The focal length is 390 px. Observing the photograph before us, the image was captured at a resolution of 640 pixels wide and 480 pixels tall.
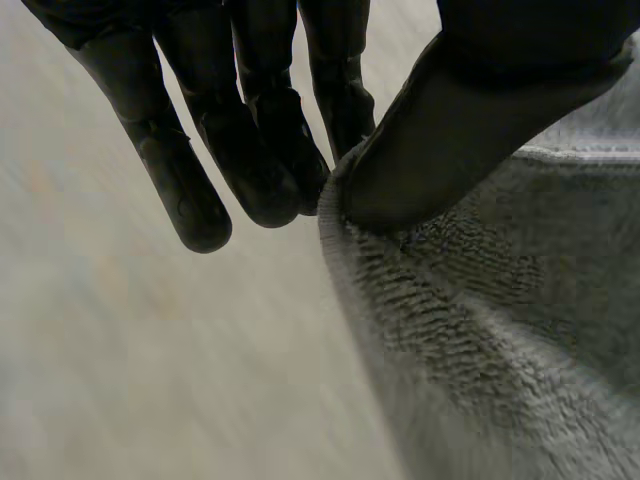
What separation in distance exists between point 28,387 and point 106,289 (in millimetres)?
137

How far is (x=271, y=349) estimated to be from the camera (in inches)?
20.98

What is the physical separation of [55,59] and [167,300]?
14.43 inches

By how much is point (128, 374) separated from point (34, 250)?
0.194 meters

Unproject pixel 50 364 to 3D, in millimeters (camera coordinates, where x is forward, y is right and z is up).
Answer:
(465, -324, -145)

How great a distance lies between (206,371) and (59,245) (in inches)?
9.66

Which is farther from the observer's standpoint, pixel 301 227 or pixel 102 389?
pixel 301 227

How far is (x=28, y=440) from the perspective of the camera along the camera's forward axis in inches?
17.58

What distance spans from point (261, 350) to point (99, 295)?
21.8 cm

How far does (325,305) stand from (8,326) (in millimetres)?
391

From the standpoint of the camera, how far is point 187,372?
50.1 cm

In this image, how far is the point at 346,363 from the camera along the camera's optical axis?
0.555 meters

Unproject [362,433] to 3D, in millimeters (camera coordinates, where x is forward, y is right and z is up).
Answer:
(542, 58, -264)

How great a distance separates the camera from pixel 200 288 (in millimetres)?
524

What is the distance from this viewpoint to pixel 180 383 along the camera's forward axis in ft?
1.629

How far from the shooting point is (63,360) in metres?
0.470

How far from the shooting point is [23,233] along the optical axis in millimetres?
485

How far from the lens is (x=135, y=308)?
50.0cm

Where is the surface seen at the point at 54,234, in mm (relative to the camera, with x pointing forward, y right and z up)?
(493, -338, 11)
